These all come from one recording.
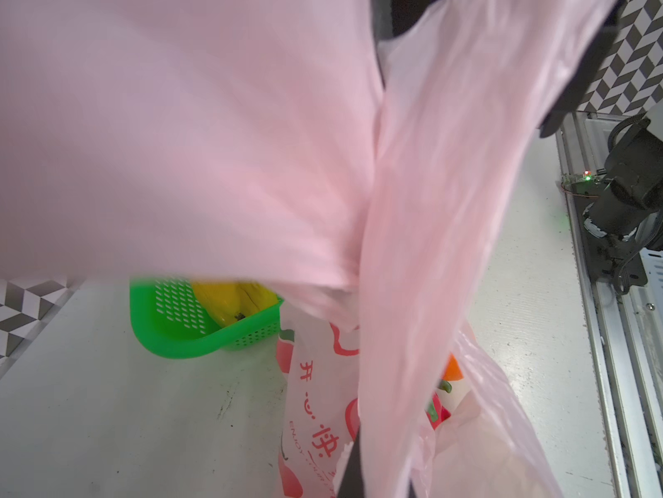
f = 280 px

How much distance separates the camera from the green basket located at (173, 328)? 31.2 cm, roughly.
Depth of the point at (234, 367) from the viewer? 35.4 cm, roughly.
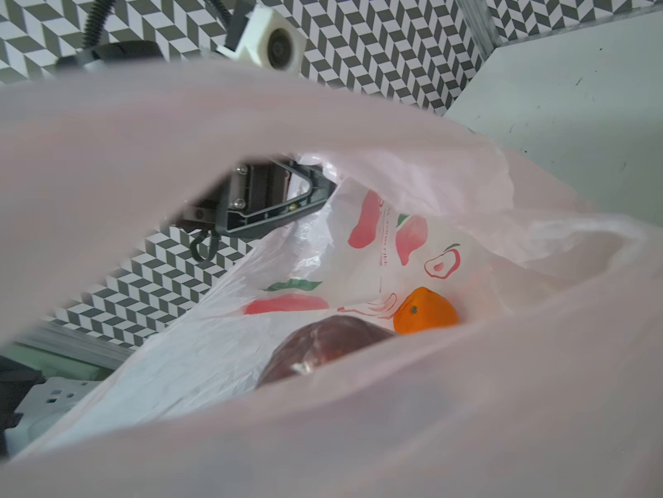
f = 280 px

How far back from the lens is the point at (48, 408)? Depth: 28.7 cm.
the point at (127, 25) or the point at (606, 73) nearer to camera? The point at (606, 73) is nearer the lens.
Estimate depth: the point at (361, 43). I'd say 56.7 cm.
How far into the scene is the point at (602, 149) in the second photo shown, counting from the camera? It's roughly 30.8 cm from the lens.
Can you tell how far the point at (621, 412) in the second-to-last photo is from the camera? 25.7 cm from the camera.
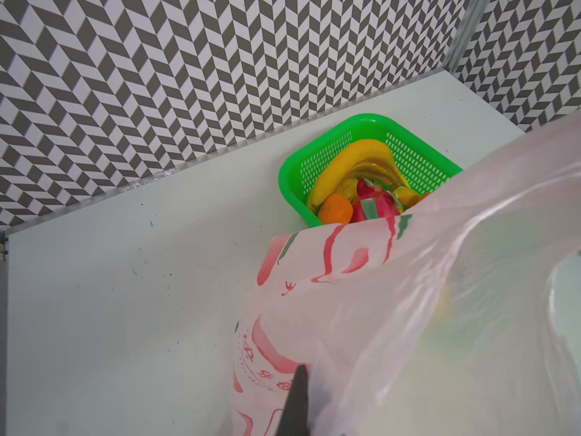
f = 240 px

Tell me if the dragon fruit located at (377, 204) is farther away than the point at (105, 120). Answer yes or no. no
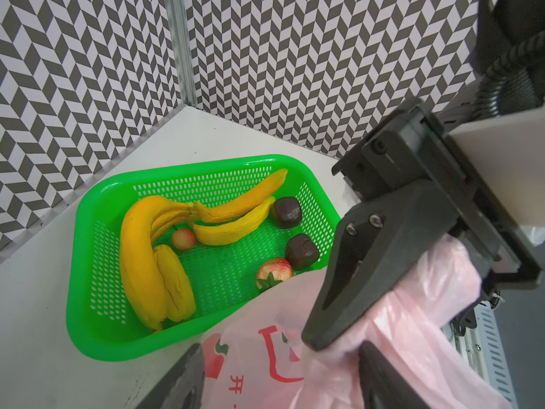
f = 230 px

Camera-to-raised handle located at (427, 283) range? Estimated at 8.8 cm.
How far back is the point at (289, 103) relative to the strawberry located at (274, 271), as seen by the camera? My estimate is 30.0 cm.
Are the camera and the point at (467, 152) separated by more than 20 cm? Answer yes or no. no
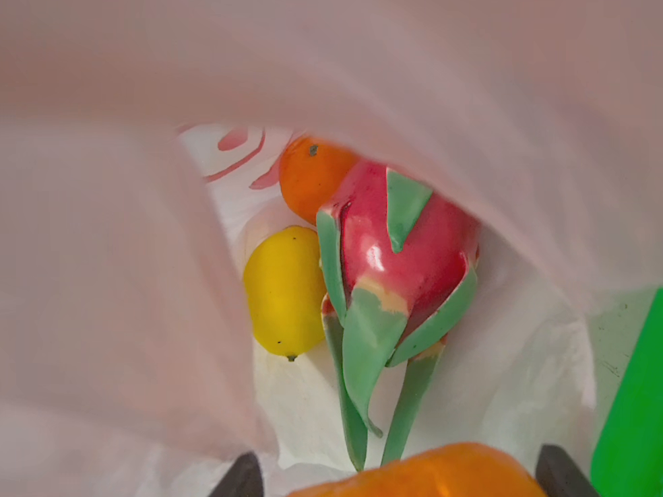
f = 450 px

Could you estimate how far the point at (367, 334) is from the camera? It's about 23.5 cm away.
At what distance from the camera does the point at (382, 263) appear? Roughly 23.1 cm from the viewpoint.
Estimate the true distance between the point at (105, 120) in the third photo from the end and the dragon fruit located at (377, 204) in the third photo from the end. Straight line: 51.0 cm.
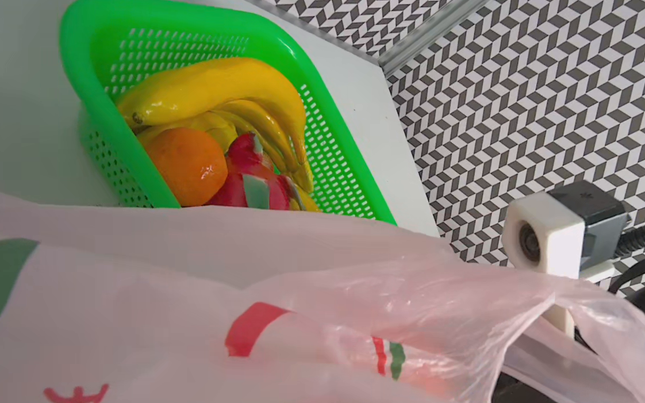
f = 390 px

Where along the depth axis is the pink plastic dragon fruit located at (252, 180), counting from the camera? Depth: 36.2 cm.
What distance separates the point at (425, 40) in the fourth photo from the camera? About 47.9 cm from the camera.
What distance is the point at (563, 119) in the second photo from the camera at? Around 36.6 cm.
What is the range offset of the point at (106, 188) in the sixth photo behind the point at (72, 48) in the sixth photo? by 7.7 cm
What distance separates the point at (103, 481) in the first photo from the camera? Roughly 31.0 cm from the viewpoint.
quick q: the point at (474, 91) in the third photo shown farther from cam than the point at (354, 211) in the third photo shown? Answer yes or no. yes
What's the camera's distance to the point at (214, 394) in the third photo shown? Its depth is about 34.2 cm.
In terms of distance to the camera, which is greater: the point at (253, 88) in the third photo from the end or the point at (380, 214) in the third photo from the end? The point at (253, 88) in the third photo from the end is further.
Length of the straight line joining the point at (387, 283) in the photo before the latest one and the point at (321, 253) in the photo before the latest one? About 4.2 cm.
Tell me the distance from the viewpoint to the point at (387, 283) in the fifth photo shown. Roughly 23.0 cm from the viewpoint.
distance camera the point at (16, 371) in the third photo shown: Roughly 37.0 cm from the viewpoint.
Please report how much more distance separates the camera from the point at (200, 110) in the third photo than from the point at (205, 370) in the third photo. Depth difference is 18.5 cm.
